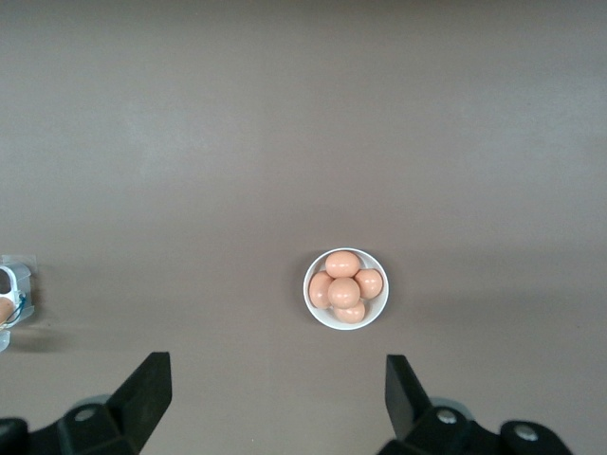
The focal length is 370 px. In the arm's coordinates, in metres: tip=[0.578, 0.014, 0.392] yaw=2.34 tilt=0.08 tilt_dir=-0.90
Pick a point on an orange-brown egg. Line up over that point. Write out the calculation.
Orange-brown egg: pixel (321, 280)
Where the gripper would land: (315, 239)
Error right in the image: about 0.008 m
Error up in the image: about -0.055 m
Image right, in the arm's axes = (cos(yaw), sin(yaw)) = (cos(2.34), sin(2.34)) = (-0.696, 0.718)
Image up, in the arm's axes = (-sin(yaw), cos(yaw)) = (-0.718, -0.696)
Move = error right * image right + error up * image up = 0.008 * (-0.696, 0.718) + (-0.055) * (-0.718, -0.696) = (0.034, 0.044) m
New position = tip + move = (0.578, 0.014) + (0.034, 0.044) = (0.612, 0.058) m
Length of the move = sqrt(0.034^2 + 0.044^2) = 0.056 m
Lined up before moving (within 0.02 m)? 0.056 >= 0.02, so no
